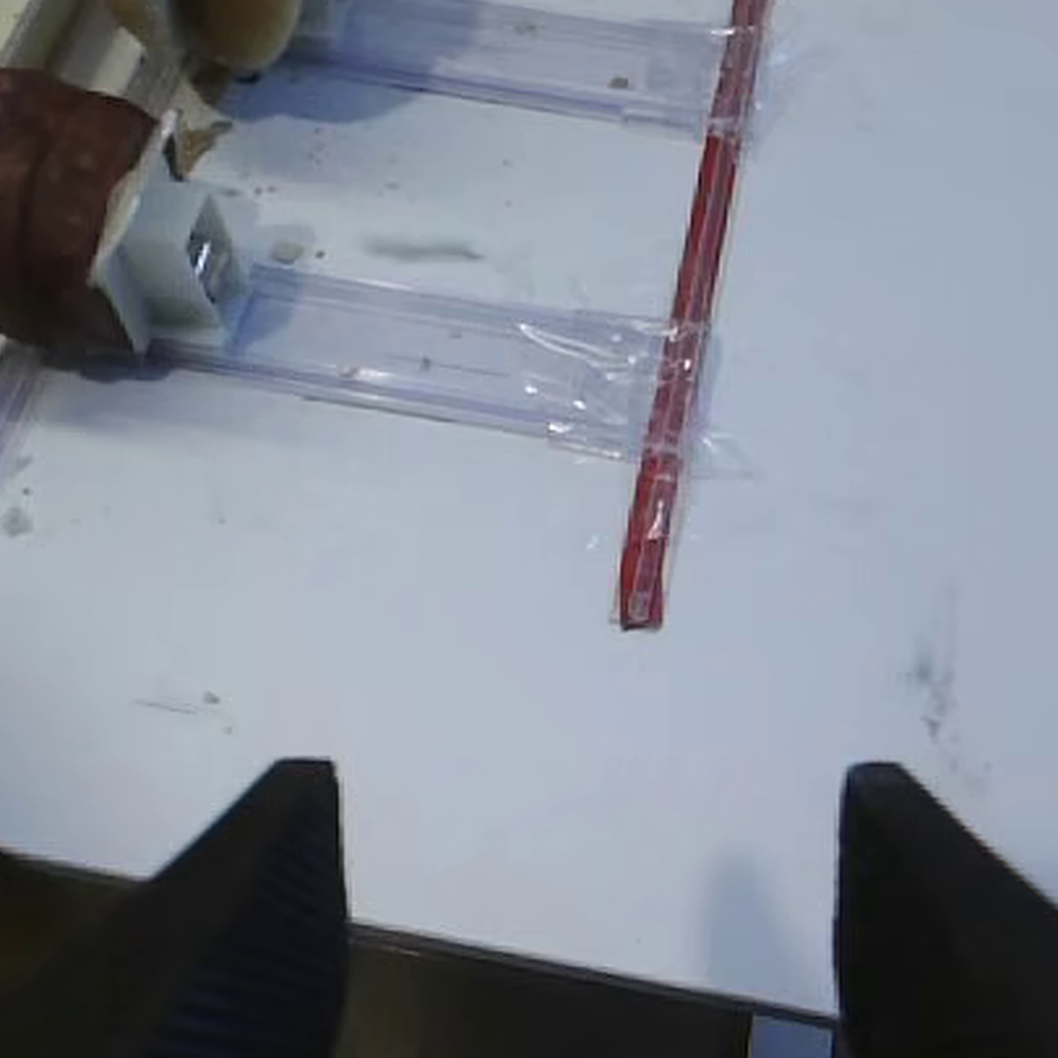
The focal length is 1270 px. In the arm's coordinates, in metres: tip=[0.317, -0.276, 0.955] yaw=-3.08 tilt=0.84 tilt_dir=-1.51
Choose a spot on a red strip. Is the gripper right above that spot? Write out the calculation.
Red strip: at (665, 462)
Where the gripper would land: (589, 1012)
Error right in the image ≈ 0.019 m
Error up in the image ≈ 0.128 m
Image right, in the arm's axes = (cos(yaw), sin(yaw)) = (cos(-3.08), sin(-3.08)) = (-0.998, -0.062)
Image up, in the arm's axes = (-sin(yaw), cos(yaw)) = (0.062, -0.998)
Move = error right * image right + error up * image up = 0.019 * (-0.998, -0.062) + 0.128 * (0.062, -0.998) = (-0.011, -0.129) m
Goal = tip + move = (0.317, -0.276) + (-0.011, -0.129) = (0.306, -0.405) m
Distance to move = sqrt((-0.011)^2 + (-0.129)^2) = 0.129 m
Lined up (within 0.02 m)? 0.129 >= 0.02, so no
